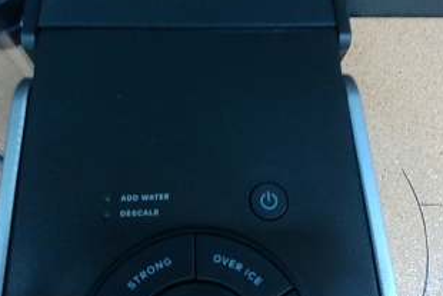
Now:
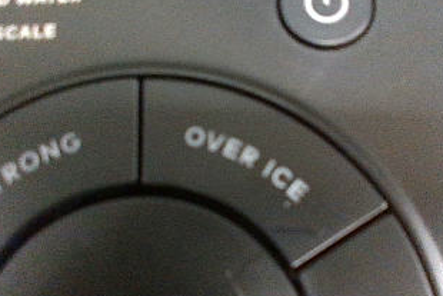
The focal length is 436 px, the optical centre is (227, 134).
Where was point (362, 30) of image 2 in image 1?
[283, 212]
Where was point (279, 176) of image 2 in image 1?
[250, 275]
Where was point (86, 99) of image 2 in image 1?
[173, 243]
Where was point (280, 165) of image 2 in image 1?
[251, 270]
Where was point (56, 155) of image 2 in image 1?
[161, 267]
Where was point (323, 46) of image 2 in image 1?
[268, 219]
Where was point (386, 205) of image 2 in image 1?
[292, 287]
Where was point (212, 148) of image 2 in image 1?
[224, 263]
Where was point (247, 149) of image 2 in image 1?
[238, 263]
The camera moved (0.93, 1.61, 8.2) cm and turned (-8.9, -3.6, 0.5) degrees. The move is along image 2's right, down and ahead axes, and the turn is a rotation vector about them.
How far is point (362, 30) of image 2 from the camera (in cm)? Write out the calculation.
Match in image 1: (283, 212)
Lens distortion: small
With the camera's turn undone = (283, 212) rotated by (8.9, 3.6, -0.5) degrees = (310, 143)
Parallax in y = 143 - 30 = 113 px
Pixels from centre = 143 - 134 = 9 px
Depth = (focal length × move down - pixels from centre × move ahead) / parallax = (436 × 1.61 - 9 × 8.2) / 113 = (701.96 - 73.8) / 113 = 628.16 / 113 = 5.6 cm
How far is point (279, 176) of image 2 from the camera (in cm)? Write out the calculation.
Match in image 1: (250, 275)
Lens distortion: small
With the camera's turn undone = (250, 275) rotated by (8.9, 3.6, -0.5) degrees = (277, 203)
Parallax in y = 203 - 176 = 27 px
Pixels from centre = 203 - 134 = 69 px
Depth = (focal length × move down - pixels from centre × move ahead) / parallax = (436 × 1.61 - 69 × 8.2) / 27 = (701.96 - 565.8) / 27 = 136.16 / 27 = 5.0 cm
